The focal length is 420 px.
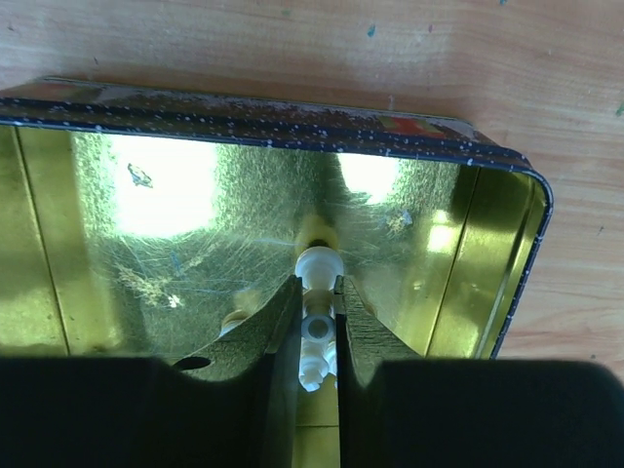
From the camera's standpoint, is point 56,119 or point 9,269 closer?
point 56,119

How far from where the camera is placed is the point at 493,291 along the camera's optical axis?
0.143 metres

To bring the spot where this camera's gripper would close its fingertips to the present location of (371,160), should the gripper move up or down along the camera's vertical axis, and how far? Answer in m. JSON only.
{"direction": "up", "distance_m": 0.047}

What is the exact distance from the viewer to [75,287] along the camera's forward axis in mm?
181

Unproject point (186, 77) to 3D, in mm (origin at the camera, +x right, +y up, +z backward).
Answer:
(-43, 54, -147)

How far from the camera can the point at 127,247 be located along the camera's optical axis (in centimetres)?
17.3

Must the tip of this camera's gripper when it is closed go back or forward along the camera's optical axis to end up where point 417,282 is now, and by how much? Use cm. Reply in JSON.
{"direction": "forward", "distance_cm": 3.6}

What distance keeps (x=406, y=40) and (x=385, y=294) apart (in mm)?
105

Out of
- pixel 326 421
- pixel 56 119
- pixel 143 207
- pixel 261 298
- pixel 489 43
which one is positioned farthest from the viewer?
pixel 326 421

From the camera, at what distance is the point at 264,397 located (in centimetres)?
6.7

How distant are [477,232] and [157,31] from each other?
0.137m

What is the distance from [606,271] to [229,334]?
18.8cm

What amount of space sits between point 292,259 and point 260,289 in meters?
0.021

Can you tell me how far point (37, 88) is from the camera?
128 millimetres

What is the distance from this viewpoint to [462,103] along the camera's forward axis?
15.4cm

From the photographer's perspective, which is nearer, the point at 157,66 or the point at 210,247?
the point at 157,66

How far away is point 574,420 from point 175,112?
0.108 m

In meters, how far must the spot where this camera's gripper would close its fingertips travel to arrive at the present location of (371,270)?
0.040

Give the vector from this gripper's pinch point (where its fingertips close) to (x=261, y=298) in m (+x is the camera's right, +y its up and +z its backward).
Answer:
(-0.025, -0.010, -0.038)

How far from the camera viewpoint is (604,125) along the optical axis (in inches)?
6.24

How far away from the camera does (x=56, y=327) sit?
18.5cm

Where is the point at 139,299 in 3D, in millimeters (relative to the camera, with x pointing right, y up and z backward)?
(-74, -28, -185)

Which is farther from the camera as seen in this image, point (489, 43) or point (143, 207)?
point (143, 207)

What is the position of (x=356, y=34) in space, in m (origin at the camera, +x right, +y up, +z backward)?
(0.015, 0.068, -0.142)

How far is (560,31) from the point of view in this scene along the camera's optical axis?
14.2 cm

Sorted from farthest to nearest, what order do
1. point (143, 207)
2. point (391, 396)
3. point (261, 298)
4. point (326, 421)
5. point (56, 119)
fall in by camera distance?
point (326, 421)
point (261, 298)
point (143, 207)
point (56, 119)
point (391, 396)

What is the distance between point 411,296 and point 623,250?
0.336 feet
